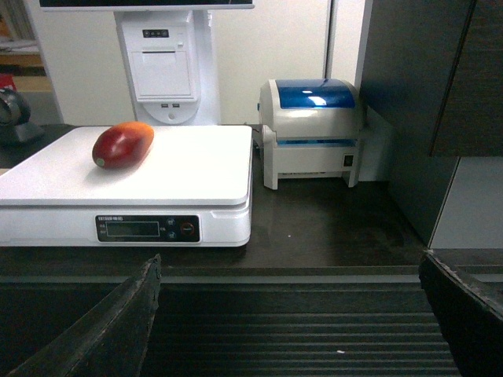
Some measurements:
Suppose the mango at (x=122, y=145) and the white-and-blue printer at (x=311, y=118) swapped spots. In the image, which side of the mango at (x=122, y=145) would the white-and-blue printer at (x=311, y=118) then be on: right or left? left
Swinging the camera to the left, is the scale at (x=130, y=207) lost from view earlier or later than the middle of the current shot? later
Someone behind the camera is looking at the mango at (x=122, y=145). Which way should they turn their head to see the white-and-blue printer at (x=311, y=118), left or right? right
